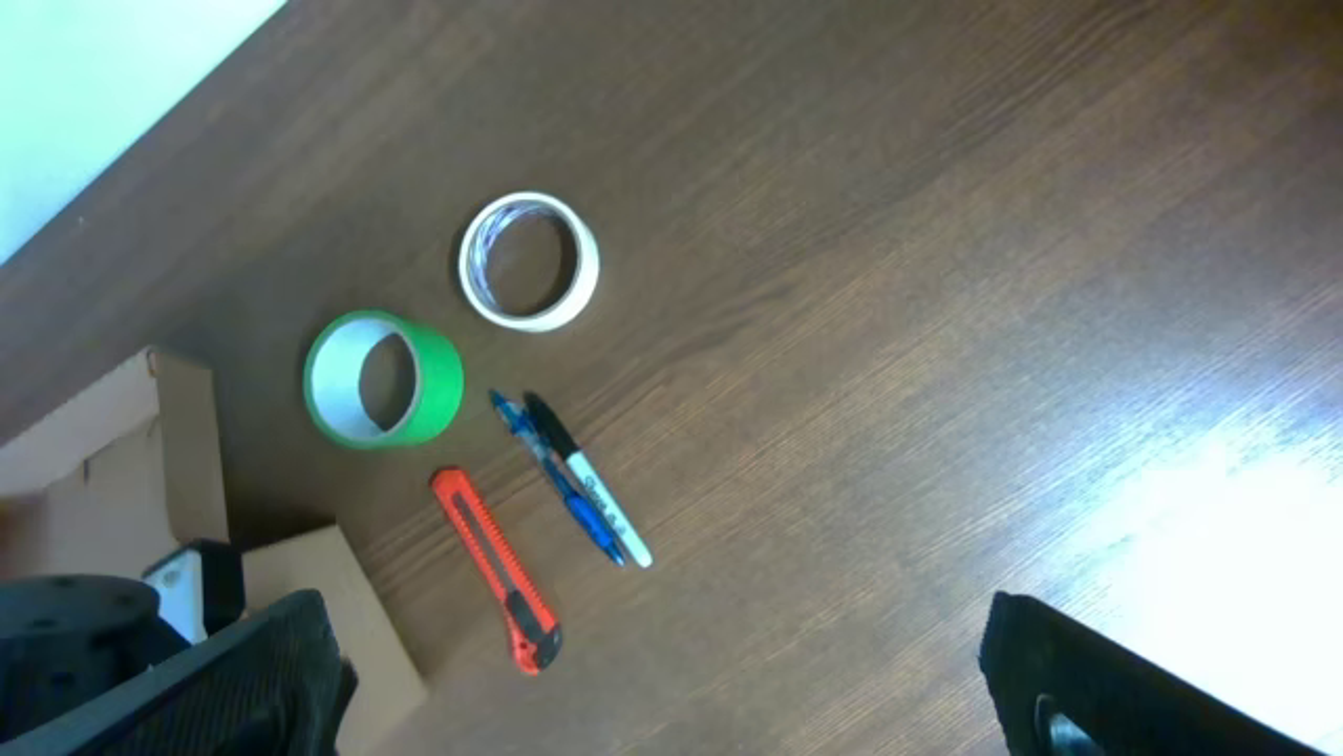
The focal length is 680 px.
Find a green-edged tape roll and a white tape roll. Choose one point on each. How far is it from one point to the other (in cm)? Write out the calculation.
Green-edged tape roll: at (343, 347), depth ≈ 46.6 cm
White tape roll: at (525, 202), depth ≈ 45.9 cm
Difference in the image plane ≈ 16.0 cm
Depth difference = 46.6 − 45.9 = 0.7 cm
Total distance = √(difference in the image plane² + depth difference²) = √(16.0² + 0.7²) = 16.0 cm
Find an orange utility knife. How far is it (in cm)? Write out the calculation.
Pixel: (534, 626)
Edges: (453, 469), (547, 664)
Size in pixels = √((547 − 453)² + (664 − 469)²) = 216 px
True size ≈ 14.4 cm
Distance = focal length × true size / size in pixels = 680 × 14.4 / 216 = 45.3 cm
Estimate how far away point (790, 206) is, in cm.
44.7
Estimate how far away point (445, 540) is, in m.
0.475
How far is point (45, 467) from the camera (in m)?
0.517
